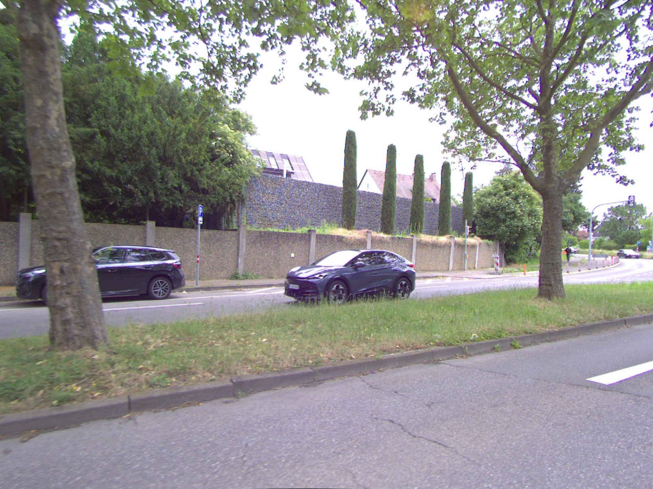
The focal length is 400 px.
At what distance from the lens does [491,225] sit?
34365 millimetres

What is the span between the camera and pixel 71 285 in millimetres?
4367

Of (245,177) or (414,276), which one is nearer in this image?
(414,276)

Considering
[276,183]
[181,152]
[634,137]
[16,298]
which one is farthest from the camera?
[276,183]

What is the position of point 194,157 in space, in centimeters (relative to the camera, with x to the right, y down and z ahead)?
(-531, -336, 1588)

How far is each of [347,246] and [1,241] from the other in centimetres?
1515

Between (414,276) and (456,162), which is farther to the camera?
(414,276)

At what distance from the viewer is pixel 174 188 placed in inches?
629

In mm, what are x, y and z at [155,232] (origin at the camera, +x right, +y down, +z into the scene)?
(-6719, -445, 15501)

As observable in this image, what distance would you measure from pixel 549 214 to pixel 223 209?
12275mm

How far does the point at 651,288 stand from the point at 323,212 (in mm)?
15950

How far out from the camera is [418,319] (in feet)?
23.0

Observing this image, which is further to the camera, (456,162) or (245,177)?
(245,177)

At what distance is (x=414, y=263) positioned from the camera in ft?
44.1

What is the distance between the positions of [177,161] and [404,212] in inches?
727

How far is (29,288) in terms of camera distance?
9990mm

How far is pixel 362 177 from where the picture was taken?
63.3 meters

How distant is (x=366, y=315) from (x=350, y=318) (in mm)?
294

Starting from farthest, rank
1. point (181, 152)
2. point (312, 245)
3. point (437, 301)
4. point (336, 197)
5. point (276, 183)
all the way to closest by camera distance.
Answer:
1. point (336, 197)
2. point (276, 183)
3. point (312, 245)
4. point (181, 152)
5. point (437, 301)

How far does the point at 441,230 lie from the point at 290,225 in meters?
13.8

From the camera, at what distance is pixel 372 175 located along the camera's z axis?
61.3 m

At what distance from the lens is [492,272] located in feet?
87.1

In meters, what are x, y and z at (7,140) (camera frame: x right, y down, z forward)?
(-9.73, -3.05, 11.78)
